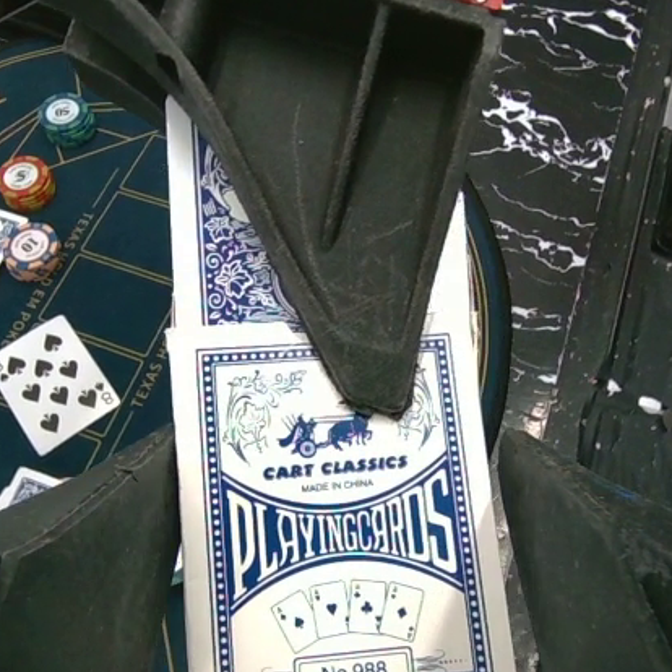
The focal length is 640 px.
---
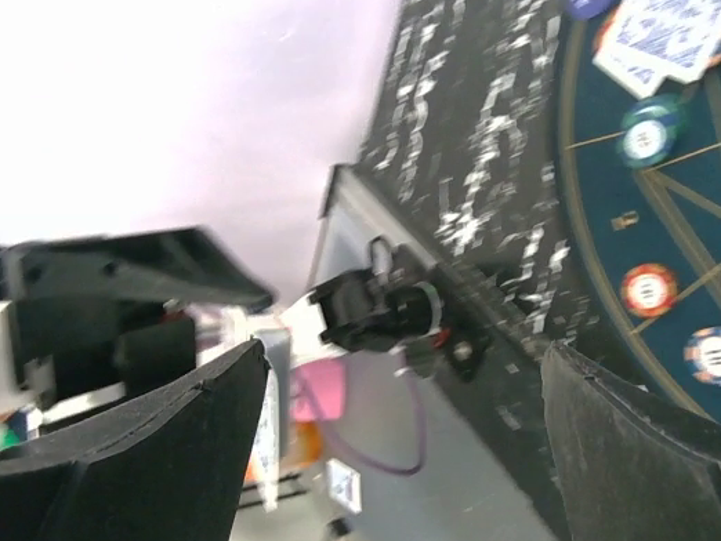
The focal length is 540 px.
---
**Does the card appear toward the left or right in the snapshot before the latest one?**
Left

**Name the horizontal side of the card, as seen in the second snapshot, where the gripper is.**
Left

